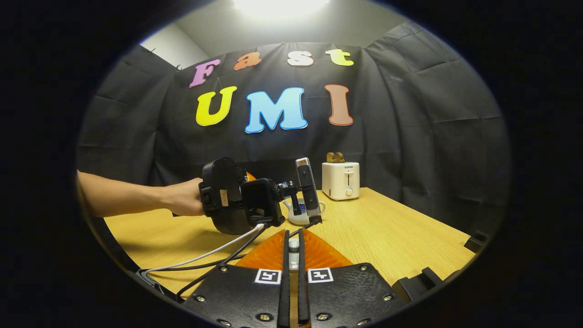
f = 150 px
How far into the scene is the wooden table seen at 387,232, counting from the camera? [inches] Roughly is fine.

10 in.

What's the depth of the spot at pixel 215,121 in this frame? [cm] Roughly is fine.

76 cm.

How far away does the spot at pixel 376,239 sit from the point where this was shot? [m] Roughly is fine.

0.23 m.

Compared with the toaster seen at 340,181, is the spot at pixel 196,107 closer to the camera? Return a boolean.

False

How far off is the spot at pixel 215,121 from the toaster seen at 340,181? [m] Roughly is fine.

0.78 m.

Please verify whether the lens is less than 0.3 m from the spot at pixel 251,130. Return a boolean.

False

